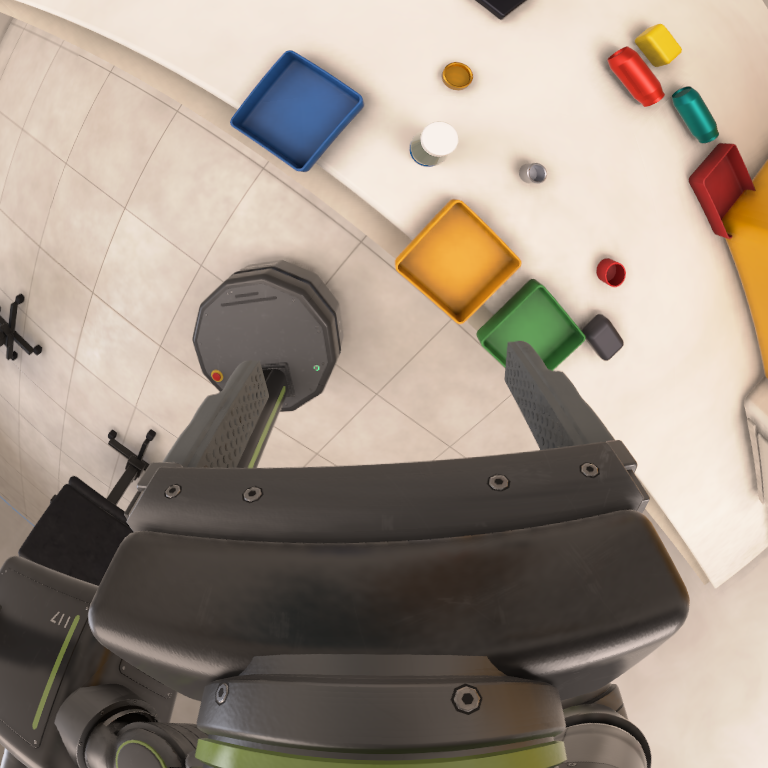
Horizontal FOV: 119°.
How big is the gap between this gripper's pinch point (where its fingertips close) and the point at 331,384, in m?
1.401

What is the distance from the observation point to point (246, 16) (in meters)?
0.276

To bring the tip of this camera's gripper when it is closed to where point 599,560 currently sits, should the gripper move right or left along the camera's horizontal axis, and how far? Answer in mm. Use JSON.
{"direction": "right", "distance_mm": 36}

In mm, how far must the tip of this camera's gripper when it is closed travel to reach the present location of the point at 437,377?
1379

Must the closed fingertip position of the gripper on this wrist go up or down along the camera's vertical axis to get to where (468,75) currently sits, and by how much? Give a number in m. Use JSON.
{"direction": "up", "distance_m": 0.361}

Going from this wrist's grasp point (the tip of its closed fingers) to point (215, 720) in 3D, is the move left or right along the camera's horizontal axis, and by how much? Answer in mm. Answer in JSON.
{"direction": "left", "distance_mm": 22}

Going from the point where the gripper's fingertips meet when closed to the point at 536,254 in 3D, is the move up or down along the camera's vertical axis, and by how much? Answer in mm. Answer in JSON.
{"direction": "up", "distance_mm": 165}

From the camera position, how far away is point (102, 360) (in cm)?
149.0

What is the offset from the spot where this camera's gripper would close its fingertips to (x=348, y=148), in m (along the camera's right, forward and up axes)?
(-0.042, 0.217, 0.276)

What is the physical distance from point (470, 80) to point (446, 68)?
3.1cm

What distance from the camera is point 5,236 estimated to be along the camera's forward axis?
110.6cm

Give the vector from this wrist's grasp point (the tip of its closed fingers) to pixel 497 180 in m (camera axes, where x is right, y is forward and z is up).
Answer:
(0.141, 0.232, 0.245)

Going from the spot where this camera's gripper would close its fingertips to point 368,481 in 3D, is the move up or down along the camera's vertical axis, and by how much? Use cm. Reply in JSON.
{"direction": "down", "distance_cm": 2.6}

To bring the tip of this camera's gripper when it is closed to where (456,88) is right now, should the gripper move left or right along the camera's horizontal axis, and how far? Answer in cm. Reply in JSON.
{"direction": "right", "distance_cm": 8.5}

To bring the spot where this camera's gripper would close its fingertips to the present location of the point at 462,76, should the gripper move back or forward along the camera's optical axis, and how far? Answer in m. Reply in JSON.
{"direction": "forward", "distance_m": 0.163}

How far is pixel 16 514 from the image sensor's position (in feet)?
7.824

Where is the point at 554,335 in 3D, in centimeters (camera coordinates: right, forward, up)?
(24.9, 49.8, 7.1)

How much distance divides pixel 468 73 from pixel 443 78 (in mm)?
33

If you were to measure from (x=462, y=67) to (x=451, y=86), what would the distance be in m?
0.033

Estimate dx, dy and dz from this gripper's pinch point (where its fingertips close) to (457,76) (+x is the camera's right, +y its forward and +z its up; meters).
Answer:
(0.087, 0.163, 0.358)
